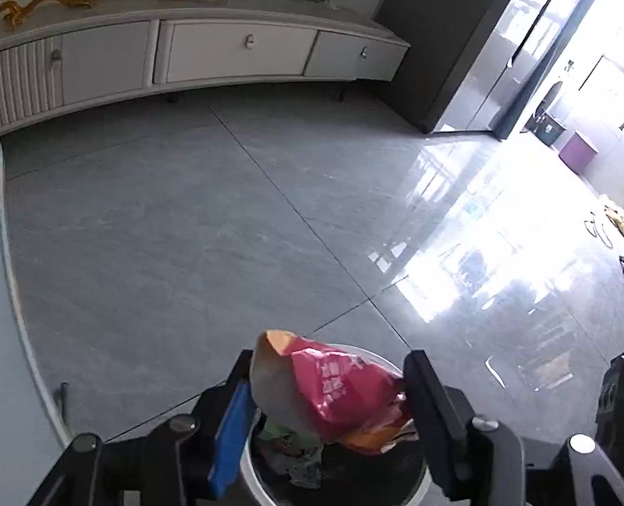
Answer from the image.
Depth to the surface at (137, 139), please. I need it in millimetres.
956 mm
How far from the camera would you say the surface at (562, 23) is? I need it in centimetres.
131.6 cm
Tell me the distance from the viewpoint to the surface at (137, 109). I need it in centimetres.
105.0 cm
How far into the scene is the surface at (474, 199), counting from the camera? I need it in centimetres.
137.9 cm
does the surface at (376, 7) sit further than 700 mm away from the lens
yes
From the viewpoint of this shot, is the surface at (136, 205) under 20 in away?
no
